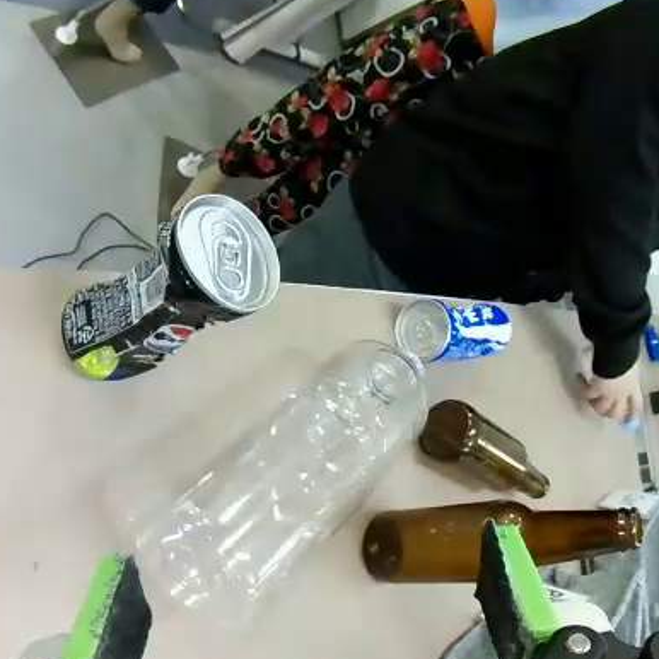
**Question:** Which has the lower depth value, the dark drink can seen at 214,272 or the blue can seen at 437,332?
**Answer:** The dark drink can.

